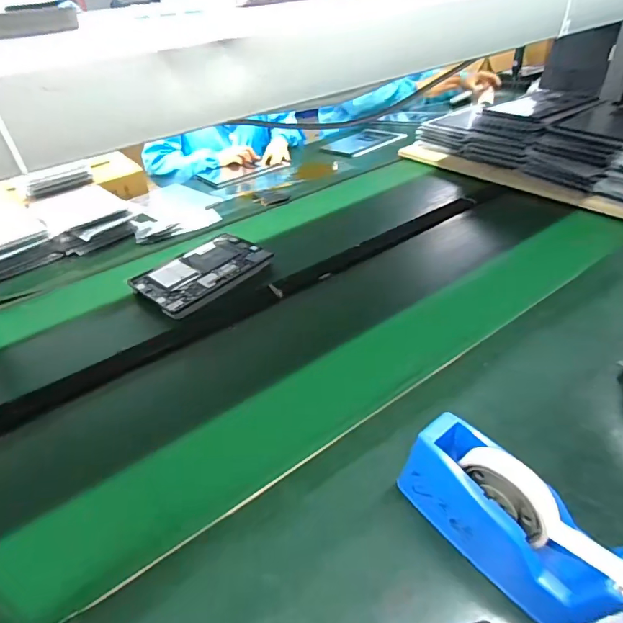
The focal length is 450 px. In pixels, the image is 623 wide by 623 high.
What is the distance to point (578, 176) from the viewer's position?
1078 millimetres

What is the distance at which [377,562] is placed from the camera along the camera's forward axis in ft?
1.610

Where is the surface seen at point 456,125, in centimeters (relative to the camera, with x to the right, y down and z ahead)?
(41.7, -54.8, 131.8)

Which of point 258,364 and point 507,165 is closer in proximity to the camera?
point 258,364

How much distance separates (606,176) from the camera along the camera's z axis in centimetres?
103.3

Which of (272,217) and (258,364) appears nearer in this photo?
(258,364)

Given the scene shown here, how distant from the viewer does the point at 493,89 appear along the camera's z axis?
1.813 meters

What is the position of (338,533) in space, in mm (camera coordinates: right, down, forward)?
(27, 242, 511)

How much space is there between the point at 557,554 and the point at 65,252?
1033 millimetres

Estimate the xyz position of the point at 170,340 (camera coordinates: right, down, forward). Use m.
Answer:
(-0.241, 0.046, 0.740)

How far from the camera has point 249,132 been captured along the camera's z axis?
5.108 feet

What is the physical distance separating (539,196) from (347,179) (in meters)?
0.511

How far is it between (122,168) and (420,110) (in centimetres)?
132.7

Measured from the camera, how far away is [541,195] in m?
1.121

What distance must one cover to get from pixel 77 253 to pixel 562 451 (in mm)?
998

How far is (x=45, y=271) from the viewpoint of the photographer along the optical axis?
3.147 ft

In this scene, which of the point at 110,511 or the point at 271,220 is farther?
the point at 271,220

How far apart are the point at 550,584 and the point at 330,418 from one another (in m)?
0.271

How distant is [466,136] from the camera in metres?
1.281

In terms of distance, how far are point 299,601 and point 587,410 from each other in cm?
46.1

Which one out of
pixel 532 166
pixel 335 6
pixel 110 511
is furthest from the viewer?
pixel 532 166

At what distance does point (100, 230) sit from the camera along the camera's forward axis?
1.005 metres

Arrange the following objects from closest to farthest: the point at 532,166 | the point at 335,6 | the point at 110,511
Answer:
the point at 110,511 < the point at 335,6 < the point at 532,166
